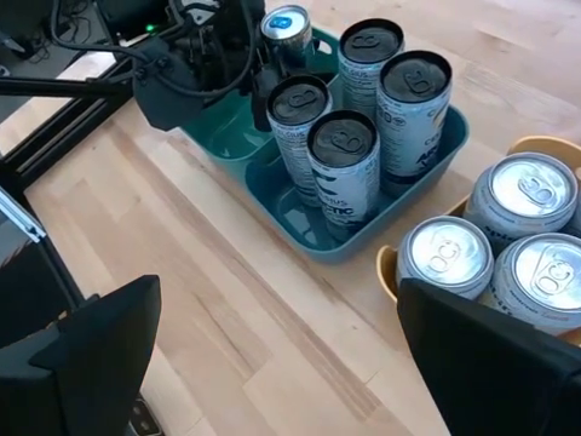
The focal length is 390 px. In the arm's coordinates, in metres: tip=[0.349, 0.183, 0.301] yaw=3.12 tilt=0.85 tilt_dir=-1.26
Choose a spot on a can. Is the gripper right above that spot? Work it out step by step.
Can: pixel (550, 290)
Where the gripper would land: (366, 366)
Gap right in the picture ≈ 0.128 m
Gap up in the picture ≈ 0.034 m
Picture right, in the arm's axes = (cos(yaw), sin(yaw)) = (cos(3.12), sin(3.12)) = (-1.000, 0.022)
Picture up, in the arm's axes = (-sin(yaw), cos(yaw)) = (-0.022, -1.000)
Move = gap right × picture right + gap up × picture up = 0.128 × (-1.000, 0.022) + 0.034 × (-0.022, -1.000) = (-0.129, -0.031) m
Target = tip + move = (0.349, 0.183) + (-0.129, -0.031) = (0.220, 0.152) m
Length of the move = √((-0.129)² + (-0.031)²) = 0.133 m
Lined up (within 0.02 m)? 0.133 ≥ 0.02, so no
